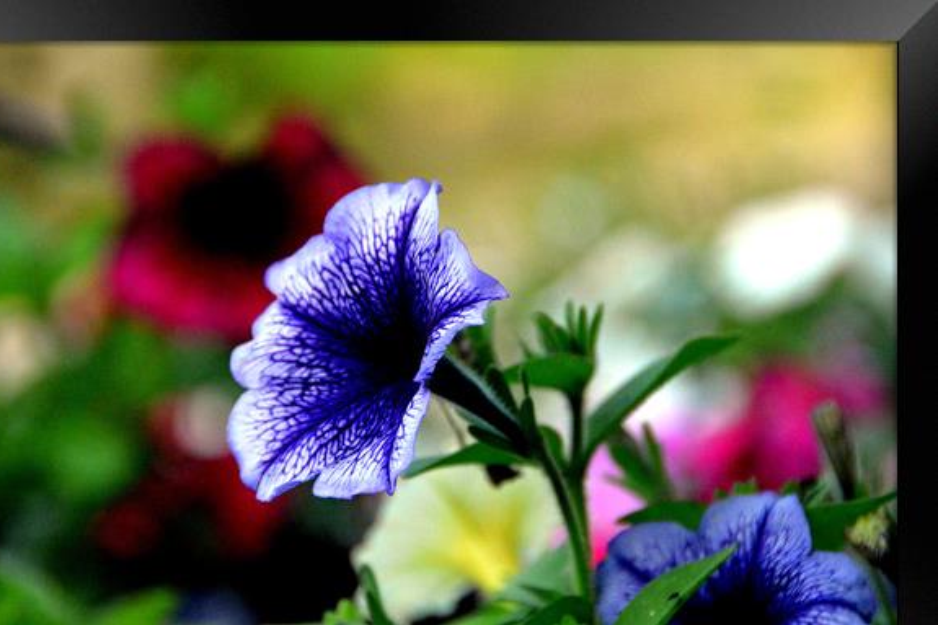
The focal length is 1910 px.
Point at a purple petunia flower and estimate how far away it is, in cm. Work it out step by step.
Position in the image: (353, 346)
Edges: (268, 500), (434, 183)
Size in the image = sqrt((434 - 268)^2 + (500 - 183)^2) = 358 px
True size ≈ 6.8 cm
Depth = focal length * true size / size in the image = 1910 * 6.8 / 358 = 36.3 cm
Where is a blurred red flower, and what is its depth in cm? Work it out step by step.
Position in the image: (219, 224)
Edges: (115, 302), (330, 142)
Size in the image = sqrt((330 - 115)^2 + (302 - 142)^2) = 268 px
True size ≈ 8.3 cm
Depth = focal length * true size / size in the image = 1910 * 8.3 / 268 = 59.2 cm
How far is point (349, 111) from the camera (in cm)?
66.4
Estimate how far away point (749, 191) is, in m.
0.651
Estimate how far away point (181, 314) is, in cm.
59.2
